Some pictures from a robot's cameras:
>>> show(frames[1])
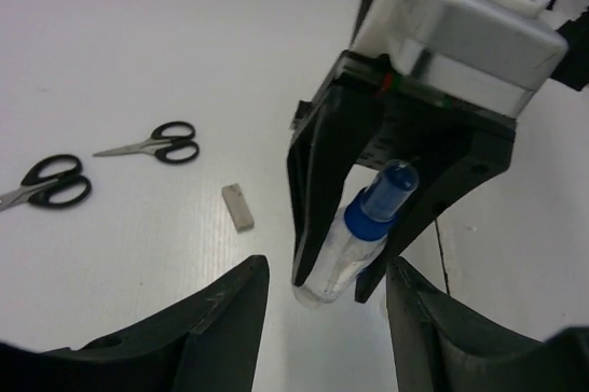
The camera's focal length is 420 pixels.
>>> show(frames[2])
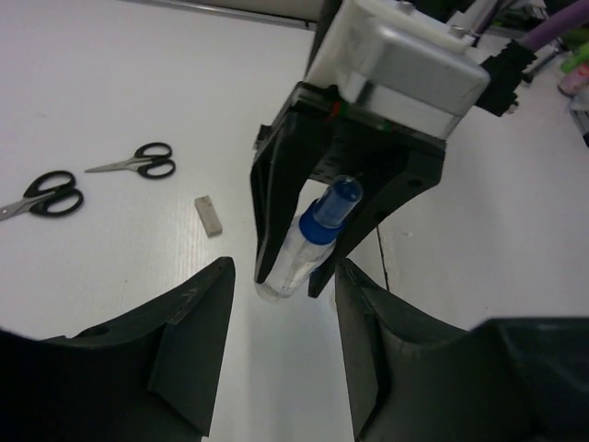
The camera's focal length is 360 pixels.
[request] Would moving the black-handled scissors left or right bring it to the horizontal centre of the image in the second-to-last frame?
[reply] right
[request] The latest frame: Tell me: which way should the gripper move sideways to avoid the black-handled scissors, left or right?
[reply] right
